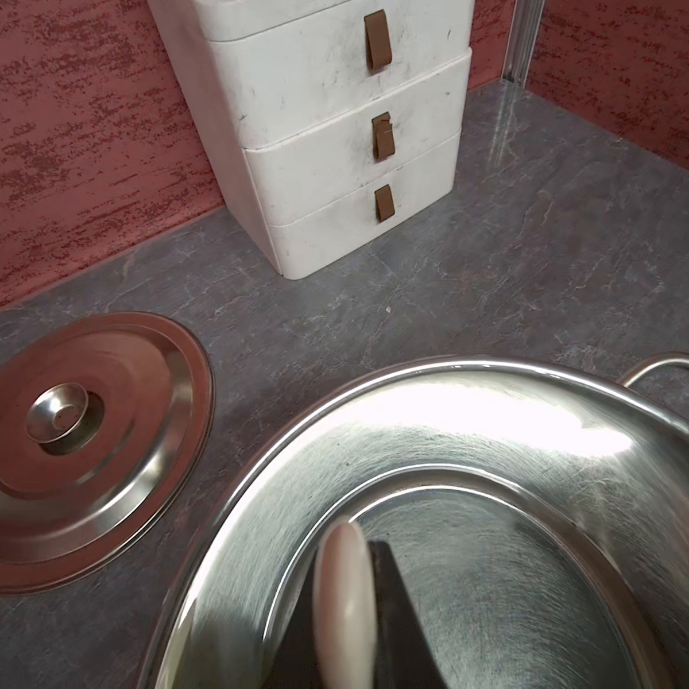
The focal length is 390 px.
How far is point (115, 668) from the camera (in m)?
0.275
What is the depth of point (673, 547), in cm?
19.7
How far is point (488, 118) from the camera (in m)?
0.619
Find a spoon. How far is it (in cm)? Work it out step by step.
Pixel: (343, 602)
Edges: (312, 605), (376, 605)
Span in the image = 376 - 312 = 64 px
Real span ≈ 1.2 cm
Distance = focal length × real span / span in the image = 390 × 1.2 / 64 = 7.3 cm
